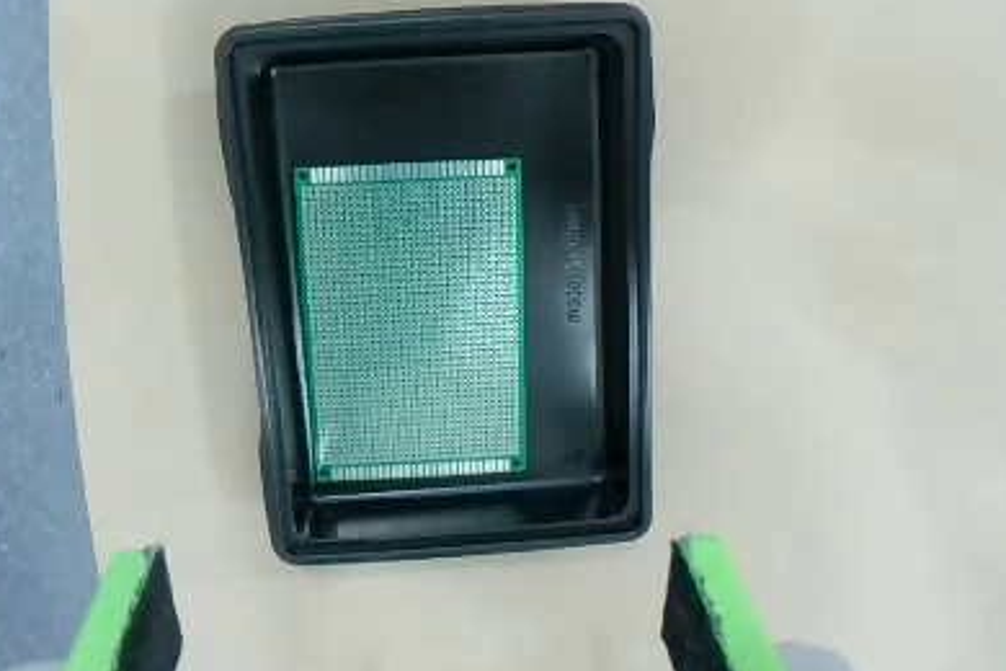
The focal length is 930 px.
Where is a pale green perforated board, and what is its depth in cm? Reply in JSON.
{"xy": [411, 249], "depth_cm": 32.6}
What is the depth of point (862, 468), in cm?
35.8
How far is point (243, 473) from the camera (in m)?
0.346
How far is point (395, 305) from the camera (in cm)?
33.0
